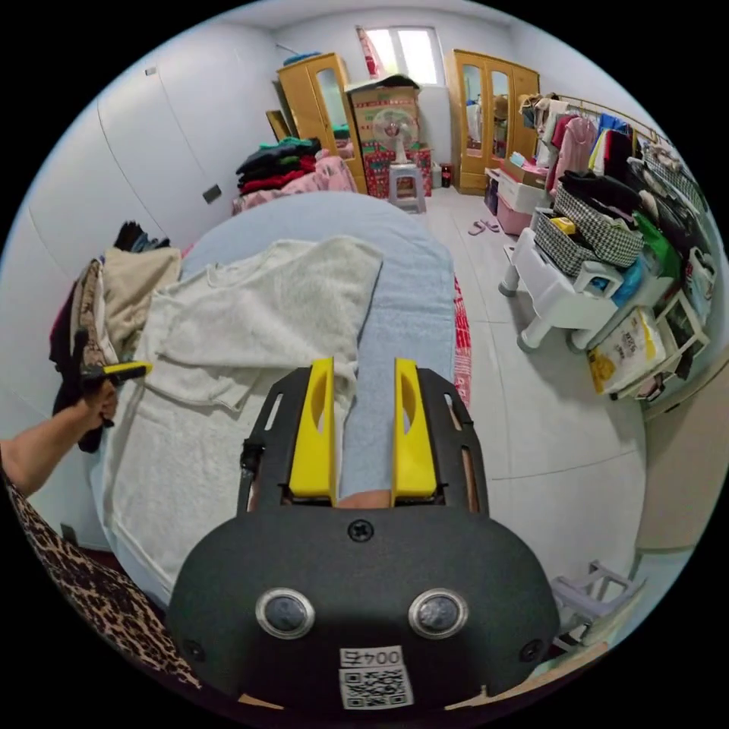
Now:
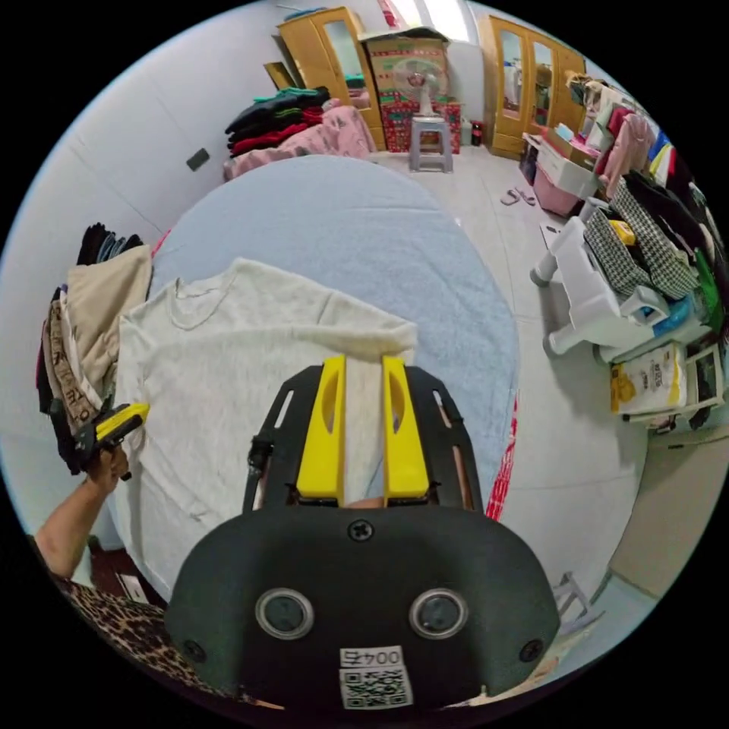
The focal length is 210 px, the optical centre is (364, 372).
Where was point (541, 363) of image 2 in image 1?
[518, 358]
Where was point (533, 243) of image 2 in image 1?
[499, 263]
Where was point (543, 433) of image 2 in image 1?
[532, 419]
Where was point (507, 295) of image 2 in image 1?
[480, 307]
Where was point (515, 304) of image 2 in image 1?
[488, 314]
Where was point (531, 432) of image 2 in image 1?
[521, 420]
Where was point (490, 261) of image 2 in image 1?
[463, 282]
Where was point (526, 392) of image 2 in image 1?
[509, 385]
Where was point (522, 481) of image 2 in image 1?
[522, 467]
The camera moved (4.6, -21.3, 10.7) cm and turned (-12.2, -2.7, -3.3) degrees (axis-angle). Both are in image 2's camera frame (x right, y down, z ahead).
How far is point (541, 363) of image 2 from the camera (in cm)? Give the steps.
In image 1: (518, 358)
Lens distortion: too large to triangulate
Depth ~ 97.4 cm
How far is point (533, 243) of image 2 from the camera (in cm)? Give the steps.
In image 1: (499, 263)
Lens distortion: too large to triangulate
Depth ~ 110.8 cm
